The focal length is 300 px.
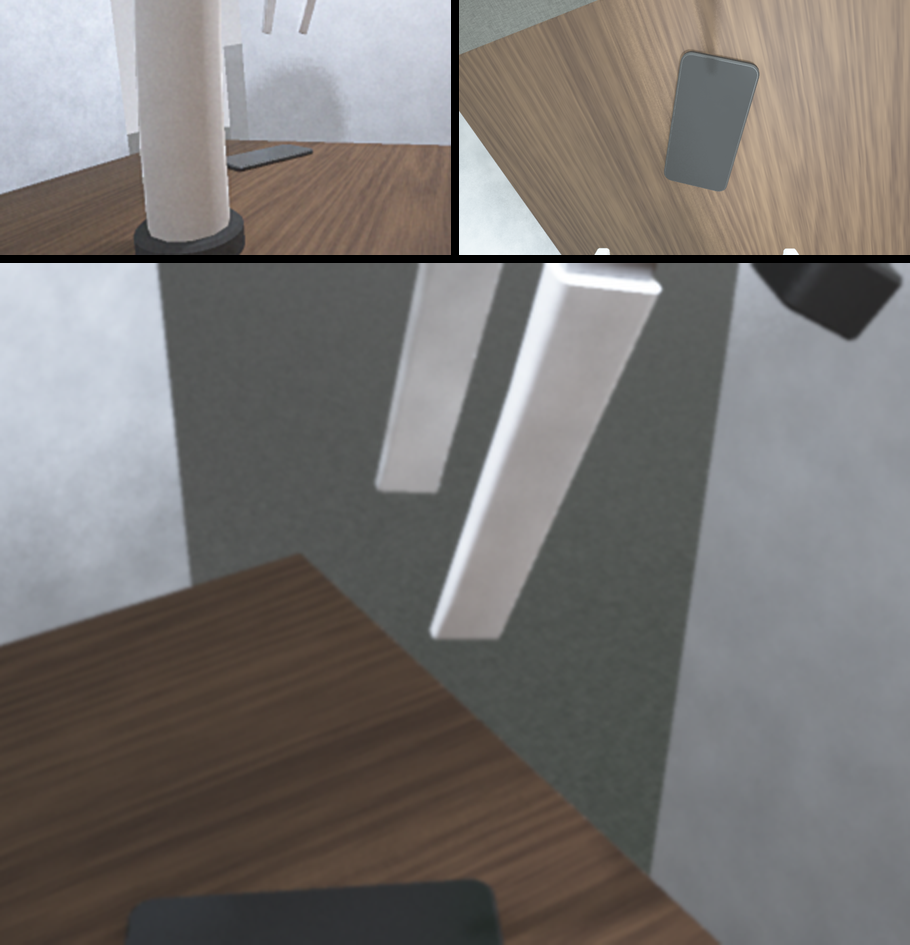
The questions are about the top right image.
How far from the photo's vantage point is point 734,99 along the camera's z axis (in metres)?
0.287

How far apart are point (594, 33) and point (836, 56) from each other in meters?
0.223

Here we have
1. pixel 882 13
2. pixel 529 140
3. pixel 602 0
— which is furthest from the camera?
pixel 529 140

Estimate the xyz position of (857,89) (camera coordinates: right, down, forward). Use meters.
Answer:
(0.157, -0.035, 0.270)

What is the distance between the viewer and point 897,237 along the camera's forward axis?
13.42 inches

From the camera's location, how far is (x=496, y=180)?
631 mm

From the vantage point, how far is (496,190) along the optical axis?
62.6 centimetres

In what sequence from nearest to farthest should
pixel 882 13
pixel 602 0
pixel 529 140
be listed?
1. pixel 882 13
2. pixel 602 0
3. pixel 529 140

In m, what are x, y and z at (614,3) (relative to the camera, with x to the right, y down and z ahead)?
(-0.064, -0.113, 0.272)

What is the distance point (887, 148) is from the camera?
0.958 feet

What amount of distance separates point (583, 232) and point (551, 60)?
256mm

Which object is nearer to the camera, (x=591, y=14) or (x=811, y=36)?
(x=811, y=36)

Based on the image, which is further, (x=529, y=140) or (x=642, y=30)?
(x=529, y=140)

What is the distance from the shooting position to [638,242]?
1.393 feet

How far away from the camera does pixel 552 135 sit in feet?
1.177

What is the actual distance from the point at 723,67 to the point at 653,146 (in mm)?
124

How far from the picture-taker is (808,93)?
280mm

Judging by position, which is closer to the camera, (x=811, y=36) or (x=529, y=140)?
(x=811, y=36)

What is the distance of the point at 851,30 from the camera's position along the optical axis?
24.9cm

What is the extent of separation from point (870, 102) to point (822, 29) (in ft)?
0.275

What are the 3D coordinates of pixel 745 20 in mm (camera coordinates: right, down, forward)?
(53, -94, 259)

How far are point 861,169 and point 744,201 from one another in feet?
0.424

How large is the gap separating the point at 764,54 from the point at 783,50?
1.6 cm
